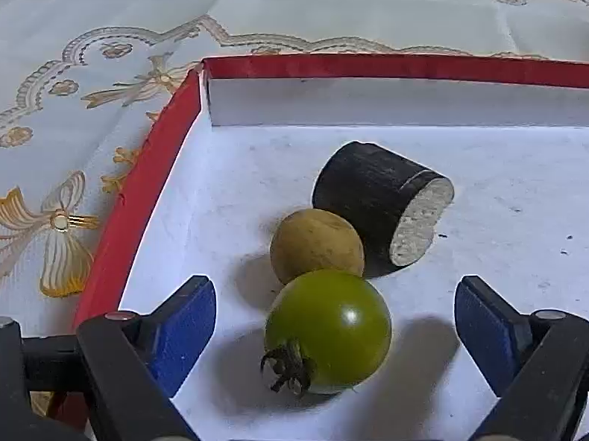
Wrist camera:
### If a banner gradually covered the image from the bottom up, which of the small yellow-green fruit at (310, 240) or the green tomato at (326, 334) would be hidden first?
the green tomato

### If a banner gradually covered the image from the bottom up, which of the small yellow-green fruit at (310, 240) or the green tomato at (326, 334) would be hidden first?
the green tomato

